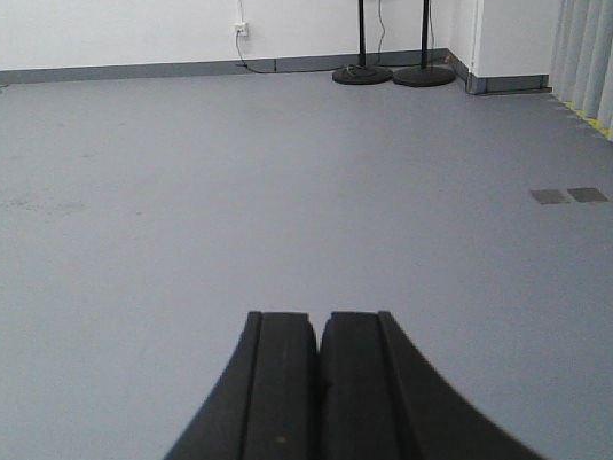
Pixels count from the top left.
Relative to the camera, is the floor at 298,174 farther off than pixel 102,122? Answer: nope
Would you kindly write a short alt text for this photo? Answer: View over a dark gripper toward a mostly empty room with a smooth floor and pale walls.
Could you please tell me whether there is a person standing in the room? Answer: No, there is nobody in view.
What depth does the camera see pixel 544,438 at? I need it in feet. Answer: 3.9 feet
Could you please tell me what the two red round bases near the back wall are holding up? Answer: The round bases are black rather than red, and each one has a dark upright pole rising from it.
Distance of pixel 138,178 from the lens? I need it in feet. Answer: 8.0 feet
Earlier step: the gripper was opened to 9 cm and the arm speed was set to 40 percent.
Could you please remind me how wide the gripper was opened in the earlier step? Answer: The gripper was opened to 9 cm.
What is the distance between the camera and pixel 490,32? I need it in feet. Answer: 9.5 feet
